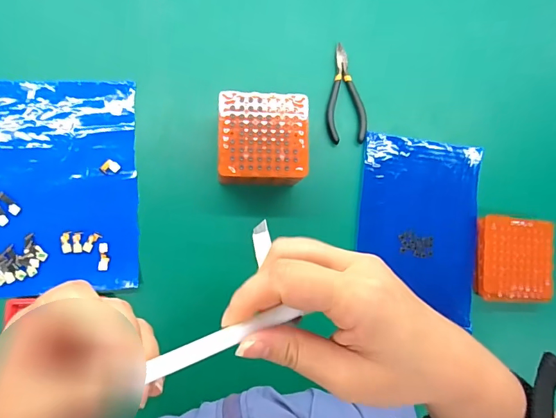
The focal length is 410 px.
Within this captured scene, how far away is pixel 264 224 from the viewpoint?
46.0cm

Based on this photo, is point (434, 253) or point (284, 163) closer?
point (284, 163)

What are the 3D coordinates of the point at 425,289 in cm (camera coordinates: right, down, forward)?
(17.2, 9.3, 47.4)

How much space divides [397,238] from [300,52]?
0.25m

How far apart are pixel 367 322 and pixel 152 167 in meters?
0.34

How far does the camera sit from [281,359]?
0.609 feet

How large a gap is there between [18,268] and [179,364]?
13.19 inches

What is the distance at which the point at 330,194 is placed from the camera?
1.539ft

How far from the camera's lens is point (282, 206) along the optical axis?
46.7cm

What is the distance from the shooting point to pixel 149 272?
0.44m

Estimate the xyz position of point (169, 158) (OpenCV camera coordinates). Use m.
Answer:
(-0.120, -0.056, 0.452)

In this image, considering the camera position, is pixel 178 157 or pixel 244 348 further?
pixel 178 157

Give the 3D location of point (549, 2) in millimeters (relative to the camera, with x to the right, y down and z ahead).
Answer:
(348, -264, 523)

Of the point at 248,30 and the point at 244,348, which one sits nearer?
the point at 244,348

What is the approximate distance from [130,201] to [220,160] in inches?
4.79

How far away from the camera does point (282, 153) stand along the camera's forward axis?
0.41 meters

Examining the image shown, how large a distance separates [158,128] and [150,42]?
0.10 metres

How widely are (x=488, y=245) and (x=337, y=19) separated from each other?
12.71 inches

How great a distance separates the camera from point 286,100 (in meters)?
0.41

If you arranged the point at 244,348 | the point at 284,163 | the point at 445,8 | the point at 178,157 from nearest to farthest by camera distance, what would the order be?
the point at 244,348 → the point at 284,163 → the point at 178,157 → the point at 445,8

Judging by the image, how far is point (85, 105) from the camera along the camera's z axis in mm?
449

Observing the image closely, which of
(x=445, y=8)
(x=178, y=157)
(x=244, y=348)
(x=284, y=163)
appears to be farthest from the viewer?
(x=445, y=8)

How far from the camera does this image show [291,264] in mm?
177
